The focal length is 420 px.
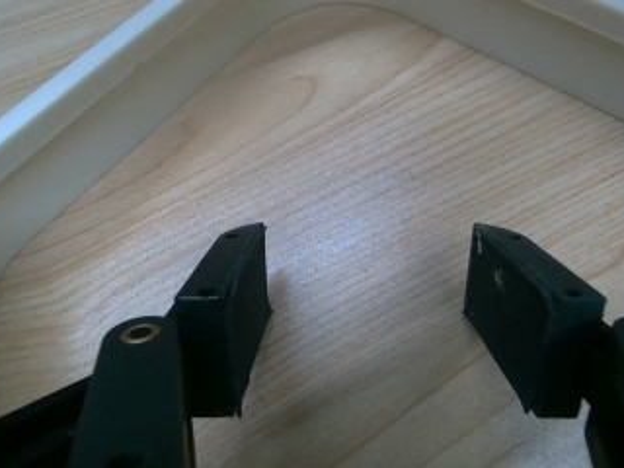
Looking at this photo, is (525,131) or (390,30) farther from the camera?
(390,30)

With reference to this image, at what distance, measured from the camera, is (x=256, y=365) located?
0.341 ft

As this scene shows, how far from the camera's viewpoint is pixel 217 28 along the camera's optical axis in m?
0.139

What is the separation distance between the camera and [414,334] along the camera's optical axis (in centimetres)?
10.4

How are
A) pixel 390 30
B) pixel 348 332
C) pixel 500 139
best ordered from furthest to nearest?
pixel 390 30
pixel 500 139
pixel 348 332

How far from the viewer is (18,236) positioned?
120mm

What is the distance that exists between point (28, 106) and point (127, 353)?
0.231 ft

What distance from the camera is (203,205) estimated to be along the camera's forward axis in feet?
0.405

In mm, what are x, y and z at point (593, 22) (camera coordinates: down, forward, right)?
(-55, 108, 74)

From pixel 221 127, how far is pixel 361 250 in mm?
60

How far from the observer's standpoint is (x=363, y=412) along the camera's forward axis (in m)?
0.098

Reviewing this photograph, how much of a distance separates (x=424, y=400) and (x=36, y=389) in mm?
94

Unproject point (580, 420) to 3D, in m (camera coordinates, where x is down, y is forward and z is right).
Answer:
(0.041, 0.091, 0.060)

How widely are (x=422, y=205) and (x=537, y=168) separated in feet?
0.120

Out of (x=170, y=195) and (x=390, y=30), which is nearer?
(x=170, y=195)

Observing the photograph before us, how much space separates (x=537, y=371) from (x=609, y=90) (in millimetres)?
98

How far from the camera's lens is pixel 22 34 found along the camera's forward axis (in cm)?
15.7

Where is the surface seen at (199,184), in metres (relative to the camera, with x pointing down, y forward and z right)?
(-0.015, 0.127, -0.033)

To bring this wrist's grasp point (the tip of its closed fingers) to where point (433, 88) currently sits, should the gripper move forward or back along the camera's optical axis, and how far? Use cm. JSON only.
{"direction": "forward", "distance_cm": 2.3}

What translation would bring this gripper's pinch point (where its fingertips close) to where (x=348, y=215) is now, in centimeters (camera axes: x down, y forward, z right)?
(-1.3, 0.6, -0.3)

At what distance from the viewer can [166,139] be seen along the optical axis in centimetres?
13.4

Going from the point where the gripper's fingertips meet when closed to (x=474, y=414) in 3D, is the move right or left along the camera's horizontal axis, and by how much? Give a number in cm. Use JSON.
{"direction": "right", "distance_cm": 2.4}

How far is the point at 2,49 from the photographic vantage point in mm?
155

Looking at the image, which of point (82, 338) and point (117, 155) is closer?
point (82, 338)

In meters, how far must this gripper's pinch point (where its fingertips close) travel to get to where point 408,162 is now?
0.035

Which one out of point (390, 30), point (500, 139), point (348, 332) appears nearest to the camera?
point (348, 332)

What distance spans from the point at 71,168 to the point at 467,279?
0.114m
